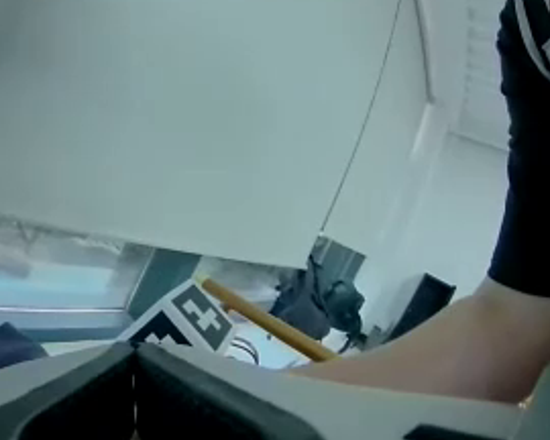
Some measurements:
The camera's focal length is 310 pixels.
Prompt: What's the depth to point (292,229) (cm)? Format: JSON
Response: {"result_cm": 126.6}

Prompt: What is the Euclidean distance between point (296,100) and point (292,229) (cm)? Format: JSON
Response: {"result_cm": 49.8}

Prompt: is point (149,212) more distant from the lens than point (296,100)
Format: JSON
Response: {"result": false}

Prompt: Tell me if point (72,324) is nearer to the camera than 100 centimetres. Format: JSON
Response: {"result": true}

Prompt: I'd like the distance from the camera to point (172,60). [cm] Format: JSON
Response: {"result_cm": 52.8}

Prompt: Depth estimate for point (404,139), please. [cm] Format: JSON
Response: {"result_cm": 263.9}

